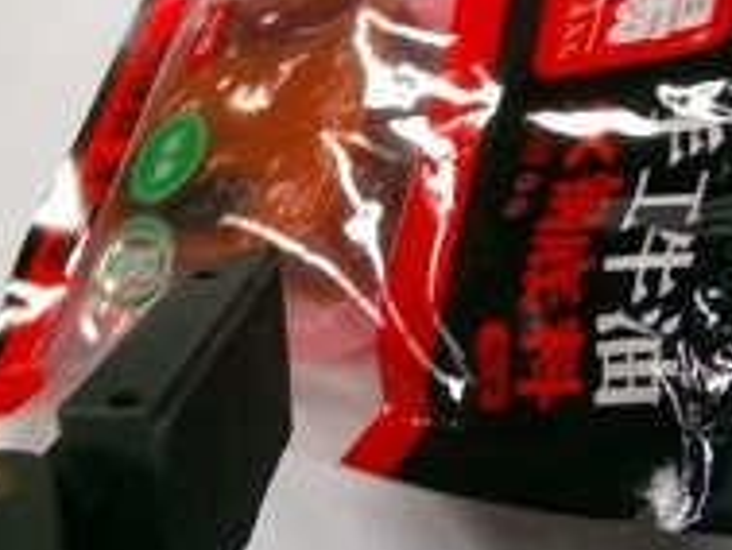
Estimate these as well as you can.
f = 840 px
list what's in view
Shiny food packet, black gripper part, pale surface
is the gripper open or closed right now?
I can't tell, since only one black gripper part is clearly visible.
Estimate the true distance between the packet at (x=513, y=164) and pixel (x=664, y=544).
57 mm.
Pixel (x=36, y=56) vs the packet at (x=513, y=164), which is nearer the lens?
The packet at (x=513, y=164).
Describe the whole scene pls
A shiny black and red plastic packet with Chinese writing lies on a pale surface, and a clear section shows orange-brown contents. A black gripper part reaches in from the lower left, in front of the packet. The image is a bit blurry, with bright glare on the wrinkled plastic.
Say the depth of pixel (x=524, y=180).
121 mm.
